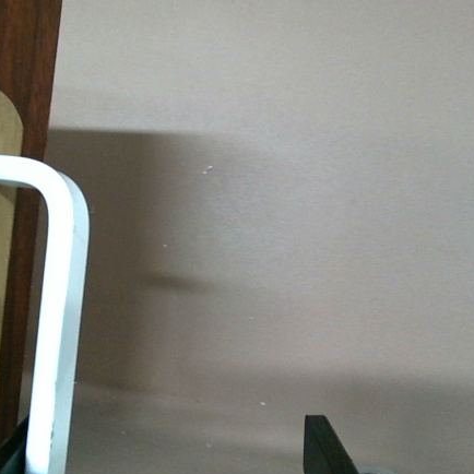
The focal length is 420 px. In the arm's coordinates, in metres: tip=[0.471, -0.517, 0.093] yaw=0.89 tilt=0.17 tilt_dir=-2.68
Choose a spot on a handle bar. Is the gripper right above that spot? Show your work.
Handle bar: at (59, 328)
Going straight down, the gripper lands at: (218, 362)
Gap right in the image: about -0.020 m
Gap up in the image: about 0.047 m
Image right, in the arm's axes = (cos(yaw), sin(yaw)) = (cos(0.89), sin(0.89)) = (0.629, 0.777)
Image up, in the arm's axes = (-sin(yaw), cos(yaw)) = (-0.777, 0.629)
Move = gap right * image right + gap up * image up = -0.020 * (0.629, 0.777) + 0.047 * (-0.777, 0.629) = (-0.049, 0.014) m
Target = tip + move = (0.471, -0.517) + (-0.049, 0.014) = (0.422, -0.503) m
Distance to move = sqrt((-0.049)^2 + 0.014^2) = 0.051 m
Lined up (within 0.02 m)? 0.051 >= 0.02, so no
